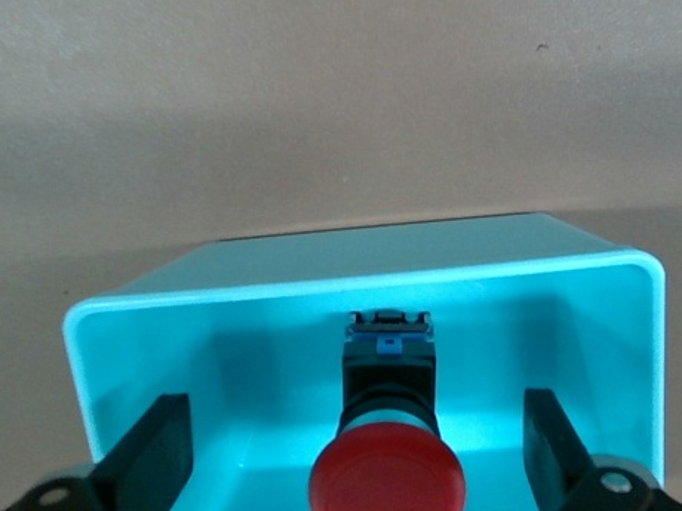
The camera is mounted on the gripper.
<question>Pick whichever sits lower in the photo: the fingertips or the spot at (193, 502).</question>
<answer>the spot at (193, 502)</answer>
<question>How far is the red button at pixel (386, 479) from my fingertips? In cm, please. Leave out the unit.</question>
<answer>3.2</answer>
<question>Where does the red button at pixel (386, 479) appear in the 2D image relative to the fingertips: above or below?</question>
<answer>below</answer>
